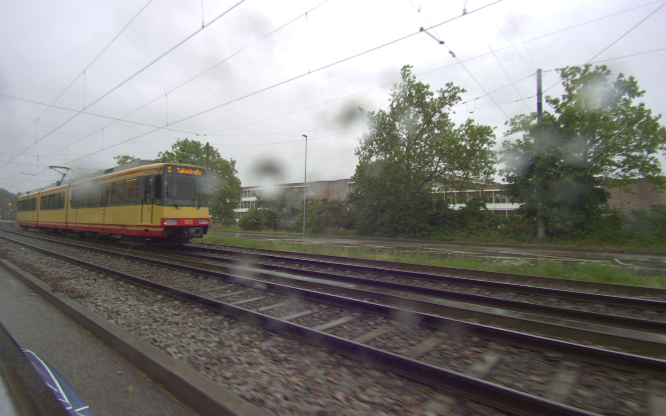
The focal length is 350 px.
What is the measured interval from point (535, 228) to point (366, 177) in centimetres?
1340

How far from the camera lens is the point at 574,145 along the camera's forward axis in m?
21.1

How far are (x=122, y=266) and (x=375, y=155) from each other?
24759 mm

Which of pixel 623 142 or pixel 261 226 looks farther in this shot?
pixel 261 226

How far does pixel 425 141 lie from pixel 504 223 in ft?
29.6

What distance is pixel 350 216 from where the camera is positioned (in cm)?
3442

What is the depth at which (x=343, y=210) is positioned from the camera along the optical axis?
3493 cm

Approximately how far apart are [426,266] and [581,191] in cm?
1964

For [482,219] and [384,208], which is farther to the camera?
[384,208]

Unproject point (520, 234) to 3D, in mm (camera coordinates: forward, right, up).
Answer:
(24426, 13607, -1907)

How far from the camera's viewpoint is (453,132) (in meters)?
24.5

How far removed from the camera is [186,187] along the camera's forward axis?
14.2 m

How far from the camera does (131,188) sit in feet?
48.0

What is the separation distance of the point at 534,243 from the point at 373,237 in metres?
12.2

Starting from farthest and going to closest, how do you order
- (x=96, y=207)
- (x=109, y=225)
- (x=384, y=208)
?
1. (x=384, y=208)
2. (x=96, y=207)
3. (x=109, y=225)

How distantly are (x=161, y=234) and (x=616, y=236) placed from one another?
25.4 meters

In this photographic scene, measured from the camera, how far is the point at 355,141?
32.7 m

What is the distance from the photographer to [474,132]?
2485 cm

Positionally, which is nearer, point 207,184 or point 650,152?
point 207,184

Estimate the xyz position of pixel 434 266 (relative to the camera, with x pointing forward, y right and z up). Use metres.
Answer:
(9.16, 2.83, -1.54)

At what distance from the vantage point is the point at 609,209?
22.2 metres

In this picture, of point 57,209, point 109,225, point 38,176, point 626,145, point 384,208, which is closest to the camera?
point 109,225

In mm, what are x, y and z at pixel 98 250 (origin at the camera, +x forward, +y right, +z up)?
(16089, -10674, -1974)
